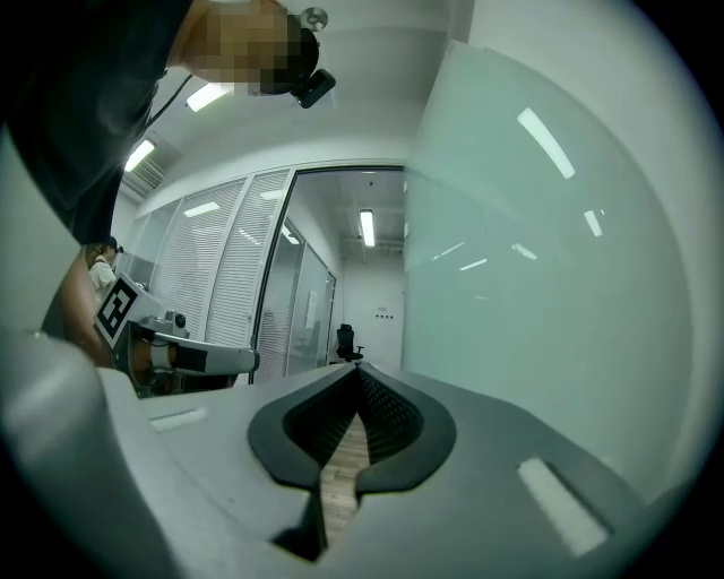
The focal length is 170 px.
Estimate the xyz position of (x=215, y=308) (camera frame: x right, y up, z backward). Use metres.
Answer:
(-0.901, -0.151, -0.848)

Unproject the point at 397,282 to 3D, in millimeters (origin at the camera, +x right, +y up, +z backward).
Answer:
(835, 32, -4063)

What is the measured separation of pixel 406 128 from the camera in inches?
42.21

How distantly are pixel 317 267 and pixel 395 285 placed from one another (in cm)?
206.8

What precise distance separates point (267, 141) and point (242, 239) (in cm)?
107.8

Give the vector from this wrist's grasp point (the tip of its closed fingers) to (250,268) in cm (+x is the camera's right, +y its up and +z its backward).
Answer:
(-64.0, 13.9, -77.3)

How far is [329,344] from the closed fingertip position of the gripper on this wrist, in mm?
3882

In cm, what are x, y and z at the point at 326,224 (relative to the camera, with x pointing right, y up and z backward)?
(-66.2, 106.7, -295.9)

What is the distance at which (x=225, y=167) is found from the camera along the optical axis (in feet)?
3.905

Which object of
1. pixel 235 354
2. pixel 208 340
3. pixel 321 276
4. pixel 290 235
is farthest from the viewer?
pixel 321 276

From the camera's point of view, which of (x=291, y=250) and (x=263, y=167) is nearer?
(x=263, y=167)

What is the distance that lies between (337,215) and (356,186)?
33.29 inches

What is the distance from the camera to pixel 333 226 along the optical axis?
3403 millimetres

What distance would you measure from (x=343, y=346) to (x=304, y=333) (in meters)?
1.371

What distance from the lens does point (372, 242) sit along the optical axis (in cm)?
307.3

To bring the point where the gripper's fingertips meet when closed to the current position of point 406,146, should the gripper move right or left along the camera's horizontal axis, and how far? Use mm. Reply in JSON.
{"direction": "right", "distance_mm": 320}

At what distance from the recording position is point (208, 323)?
0.831 metres

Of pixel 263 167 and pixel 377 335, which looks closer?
pixel 263 167

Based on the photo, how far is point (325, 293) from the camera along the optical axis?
10.545 ft

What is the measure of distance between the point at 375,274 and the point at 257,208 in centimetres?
334.5

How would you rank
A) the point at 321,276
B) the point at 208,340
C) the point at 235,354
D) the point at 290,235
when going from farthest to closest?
the point at 321,276 > the point at 290,235 > the point at 208,340 > the point at 235,354

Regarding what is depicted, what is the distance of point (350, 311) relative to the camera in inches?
156.87

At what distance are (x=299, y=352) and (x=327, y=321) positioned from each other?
56.51 inches

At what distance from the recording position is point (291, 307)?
6.327 ft

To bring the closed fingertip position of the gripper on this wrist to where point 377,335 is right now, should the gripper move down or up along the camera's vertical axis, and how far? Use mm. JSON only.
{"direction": "down", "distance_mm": 1135}

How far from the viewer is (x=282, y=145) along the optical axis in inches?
45.10

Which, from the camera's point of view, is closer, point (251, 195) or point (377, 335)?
point (251, 195)
